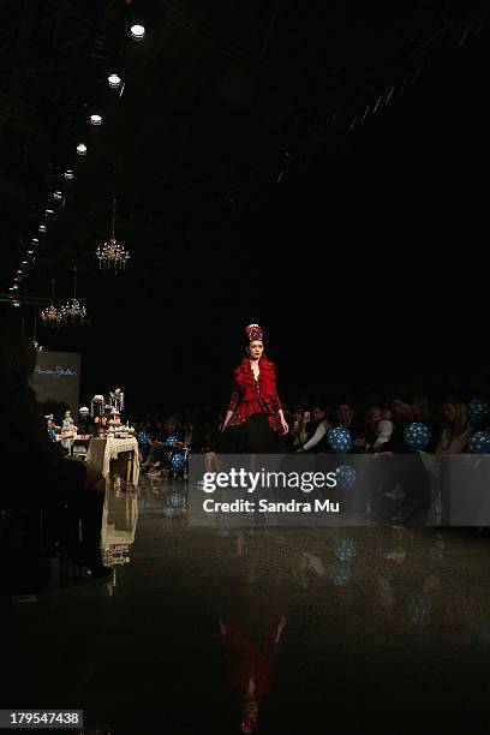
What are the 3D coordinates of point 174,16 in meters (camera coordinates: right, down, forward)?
(-0.75, -3.77, 6.71)

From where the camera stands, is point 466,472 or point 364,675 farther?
point 466,472

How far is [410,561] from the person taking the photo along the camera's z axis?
3385 millimetres

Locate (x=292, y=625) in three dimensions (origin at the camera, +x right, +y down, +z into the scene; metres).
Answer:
(0.17, 0.91, 2.22)

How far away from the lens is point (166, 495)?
6.97 meters

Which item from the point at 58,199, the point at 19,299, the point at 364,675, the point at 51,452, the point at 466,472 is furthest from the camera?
the point at 19,299

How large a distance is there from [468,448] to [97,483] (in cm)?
260

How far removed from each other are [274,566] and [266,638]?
118cm

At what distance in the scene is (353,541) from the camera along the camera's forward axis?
4016 mm

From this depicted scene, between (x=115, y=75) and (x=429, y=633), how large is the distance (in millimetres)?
6553

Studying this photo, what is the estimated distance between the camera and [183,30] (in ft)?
22.9

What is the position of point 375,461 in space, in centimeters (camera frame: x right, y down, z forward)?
(105, 76, 503)

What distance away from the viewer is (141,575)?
9.90ft

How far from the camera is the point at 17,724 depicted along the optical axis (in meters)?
1.46

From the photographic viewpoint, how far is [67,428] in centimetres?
680

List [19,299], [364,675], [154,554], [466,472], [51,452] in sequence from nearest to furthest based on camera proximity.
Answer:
[364,675]
[51,452]
[154,554]
[466,472]
[19,299]

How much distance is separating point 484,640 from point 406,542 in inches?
77.8

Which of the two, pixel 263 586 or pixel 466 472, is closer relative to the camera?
pixel 263 586

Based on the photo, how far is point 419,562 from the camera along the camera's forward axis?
3357 millimetres

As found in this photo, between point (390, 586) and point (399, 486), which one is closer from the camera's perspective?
point (390, 586)

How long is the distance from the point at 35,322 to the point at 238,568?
1393 centimetres

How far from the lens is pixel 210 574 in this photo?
304 centimetres

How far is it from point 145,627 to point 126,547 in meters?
1.68
